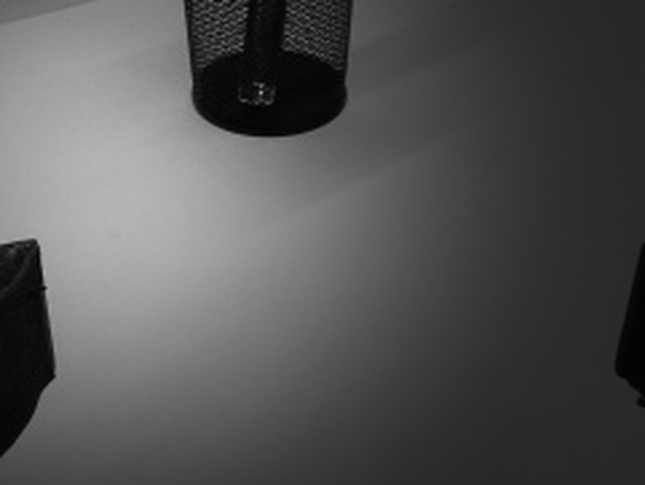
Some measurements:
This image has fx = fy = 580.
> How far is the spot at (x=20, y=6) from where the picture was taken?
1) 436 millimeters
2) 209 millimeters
1)
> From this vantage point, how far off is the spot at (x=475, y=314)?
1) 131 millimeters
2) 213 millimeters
2)
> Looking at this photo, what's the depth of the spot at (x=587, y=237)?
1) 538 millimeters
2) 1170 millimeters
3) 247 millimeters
3)
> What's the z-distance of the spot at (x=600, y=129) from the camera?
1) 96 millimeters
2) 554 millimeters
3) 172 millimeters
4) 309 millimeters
4)
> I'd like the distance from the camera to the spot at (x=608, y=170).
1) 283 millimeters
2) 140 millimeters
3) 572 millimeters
1)
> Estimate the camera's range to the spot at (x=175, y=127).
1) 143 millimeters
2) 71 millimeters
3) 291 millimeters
3)
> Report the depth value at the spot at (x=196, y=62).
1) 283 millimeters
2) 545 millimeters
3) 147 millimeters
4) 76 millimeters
1)
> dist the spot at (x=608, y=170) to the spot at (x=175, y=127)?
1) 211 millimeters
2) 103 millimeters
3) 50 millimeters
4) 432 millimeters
1)
